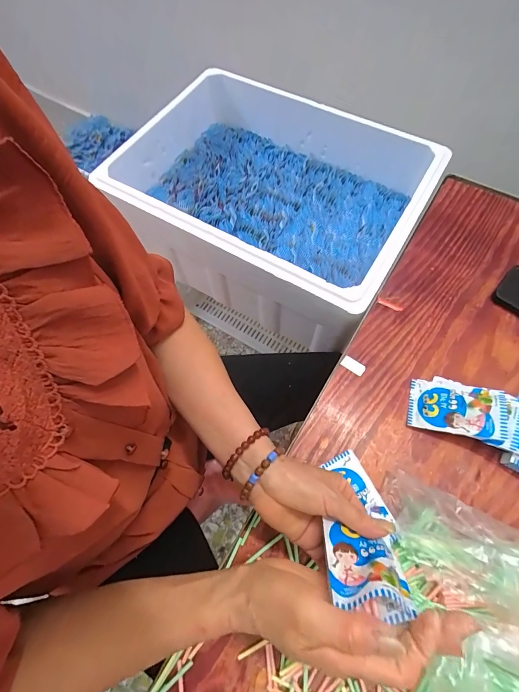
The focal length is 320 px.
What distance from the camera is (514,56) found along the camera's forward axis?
1.355ft

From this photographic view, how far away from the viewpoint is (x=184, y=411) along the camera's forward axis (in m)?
0.35

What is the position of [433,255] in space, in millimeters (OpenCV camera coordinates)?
(291, -152, 546)

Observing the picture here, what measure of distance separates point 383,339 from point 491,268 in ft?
0.73

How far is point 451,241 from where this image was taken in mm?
552

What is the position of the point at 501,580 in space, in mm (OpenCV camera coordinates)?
(219, 213, 294)

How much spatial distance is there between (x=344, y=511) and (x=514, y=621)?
158 mm

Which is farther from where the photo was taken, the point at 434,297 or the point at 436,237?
the point at 436,237

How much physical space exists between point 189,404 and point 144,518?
6.56 inches

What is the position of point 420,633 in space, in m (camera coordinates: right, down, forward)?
(0.102, 0.183, 0.206)

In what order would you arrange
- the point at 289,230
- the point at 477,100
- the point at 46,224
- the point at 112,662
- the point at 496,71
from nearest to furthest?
the point at 46,224
the point at 112,662
the point at 496,71
the point at 477,100
the point at 289,230

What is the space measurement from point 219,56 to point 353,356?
0.72 m

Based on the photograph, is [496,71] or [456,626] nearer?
[456,626]

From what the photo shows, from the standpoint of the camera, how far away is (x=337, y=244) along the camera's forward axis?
68.0 centimetres

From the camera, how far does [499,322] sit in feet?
1.57

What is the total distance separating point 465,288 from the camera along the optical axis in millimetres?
510

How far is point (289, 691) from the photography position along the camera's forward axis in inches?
12.02

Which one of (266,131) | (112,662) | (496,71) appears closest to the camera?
(112,662)

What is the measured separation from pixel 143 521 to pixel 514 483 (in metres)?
0.45

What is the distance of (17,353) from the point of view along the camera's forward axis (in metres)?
0.19

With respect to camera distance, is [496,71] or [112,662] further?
[496,71]

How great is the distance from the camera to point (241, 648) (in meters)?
0.33

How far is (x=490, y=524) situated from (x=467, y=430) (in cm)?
10.3
